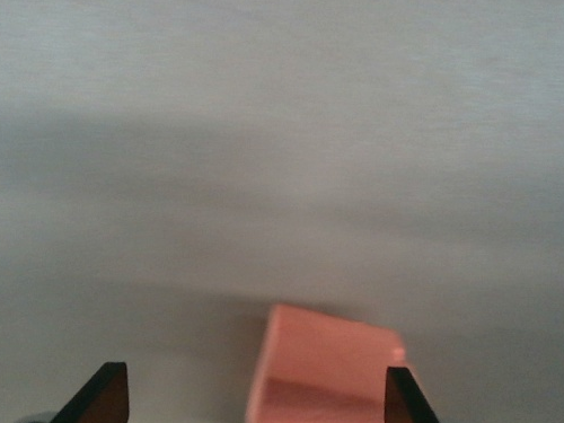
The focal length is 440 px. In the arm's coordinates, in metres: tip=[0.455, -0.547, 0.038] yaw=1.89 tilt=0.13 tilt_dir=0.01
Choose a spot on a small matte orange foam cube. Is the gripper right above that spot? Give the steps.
Small matte orange foam cube: pixel (319, 408)
Where the gripper would land: (257, 391)
Gap right in the image ~ 0.023 m
Gap up in the image ~ 0.003 m
Image right, in the arm's axes = (cos(yaw), sin(yaw)) = (cos(1.89), sin(1.89)) = (-0.314, 0.949)
Image up, in the arm's axes = (-sin(yaw), cos(yaw)) = (-0.949, -0.314)
Move = gap right * image right + gap up * image up = 0.023 * (-0.314, 0.949) + 0.003 * (-0.949, -0.314) = (-0.010, 0.021) m
Goal = tip + move = (0.455, -0.547) + (-0.010, 0.021) = (0.445, -0.526) m
Length of the move = sqrt((-0.010)**2 + 0.021**2) = 0.023 m
Lined up (within 0.02 m)? 0.023 >= 0.02, so no
